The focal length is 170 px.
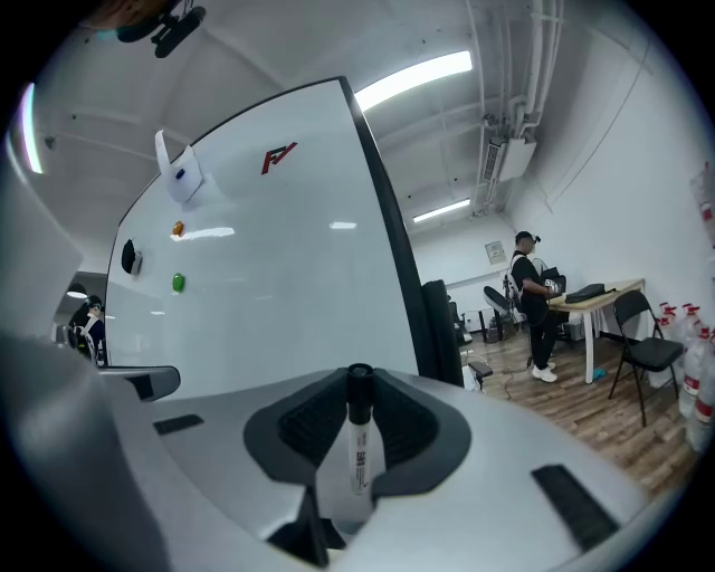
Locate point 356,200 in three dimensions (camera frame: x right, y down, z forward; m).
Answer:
(-0.004, -0.102, 0.189)

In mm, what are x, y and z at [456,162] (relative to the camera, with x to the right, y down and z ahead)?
(1890, -2426, 2621)

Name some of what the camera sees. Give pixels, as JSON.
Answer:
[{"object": "whiteboard marker", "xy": [359, 451]}]

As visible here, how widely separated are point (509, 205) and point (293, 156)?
569.4cm

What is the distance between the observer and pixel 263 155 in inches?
9.02

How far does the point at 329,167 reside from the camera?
205 mm

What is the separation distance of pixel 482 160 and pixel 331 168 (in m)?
3.620

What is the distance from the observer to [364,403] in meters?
0.100

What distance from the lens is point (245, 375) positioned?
16.6cm

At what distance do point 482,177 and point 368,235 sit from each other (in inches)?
162.77

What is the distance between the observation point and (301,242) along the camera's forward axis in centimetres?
18.7

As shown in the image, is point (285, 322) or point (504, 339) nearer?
point (285, 322)

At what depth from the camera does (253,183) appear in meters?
0.217

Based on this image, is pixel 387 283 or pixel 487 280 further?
pixel 487 280

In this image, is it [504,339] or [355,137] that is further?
[504,339]

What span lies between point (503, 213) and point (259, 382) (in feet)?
20.383

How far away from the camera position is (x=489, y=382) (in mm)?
1809

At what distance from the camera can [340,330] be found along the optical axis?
0.165m
